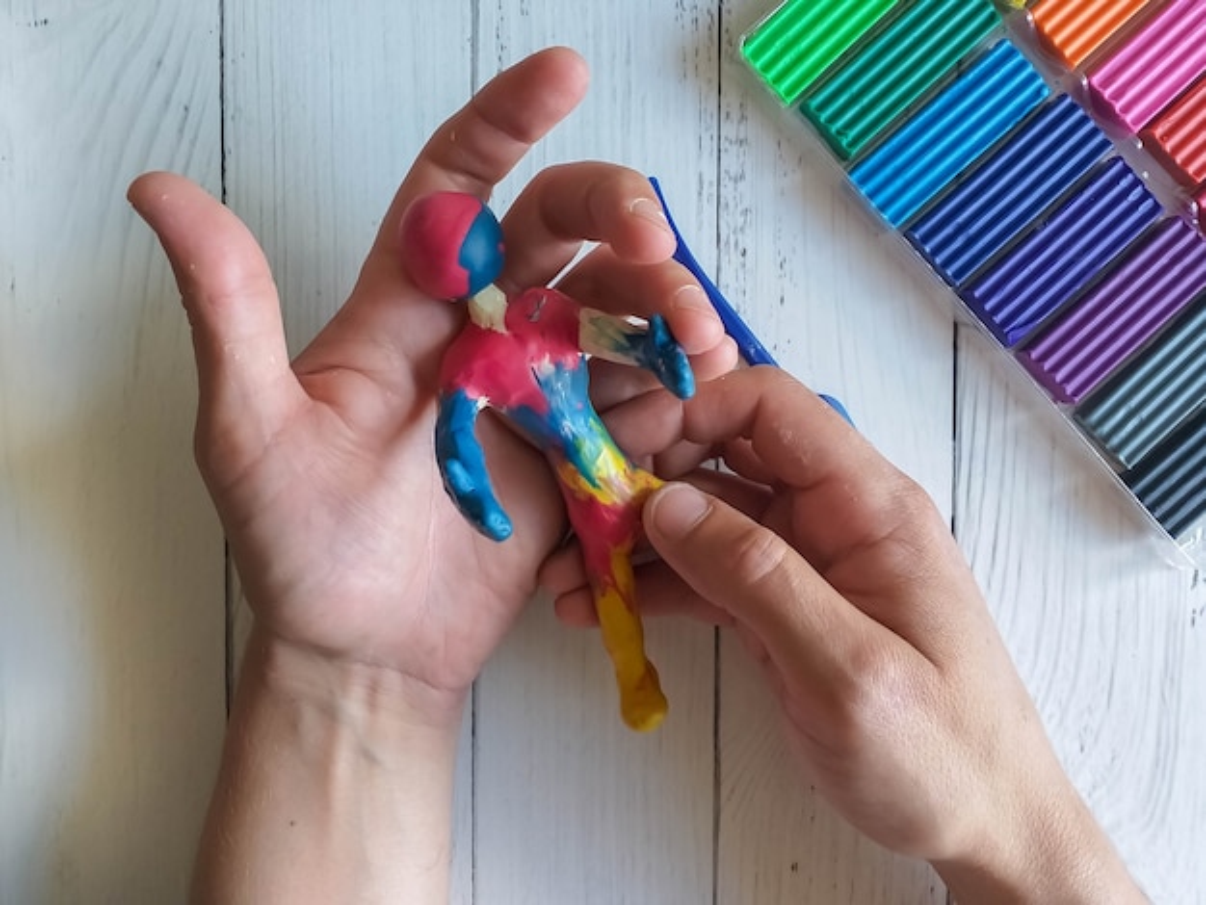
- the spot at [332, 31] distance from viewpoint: 25 inches.
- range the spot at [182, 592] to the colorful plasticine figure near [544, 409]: 6 inches.
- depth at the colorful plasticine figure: 21 inches.
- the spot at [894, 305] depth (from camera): 25 inches.
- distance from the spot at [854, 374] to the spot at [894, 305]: 1 inch.
